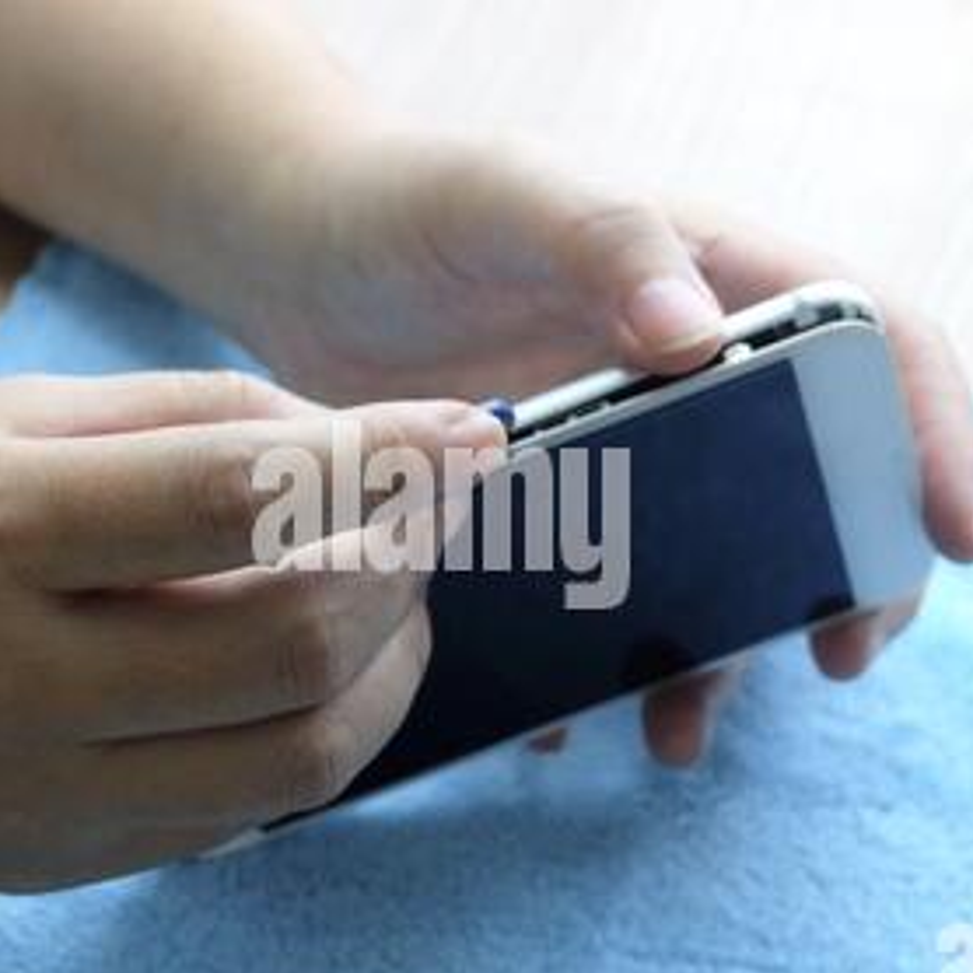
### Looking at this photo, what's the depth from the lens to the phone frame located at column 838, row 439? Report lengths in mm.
407 mm.

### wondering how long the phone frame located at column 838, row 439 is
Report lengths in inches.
5 in.

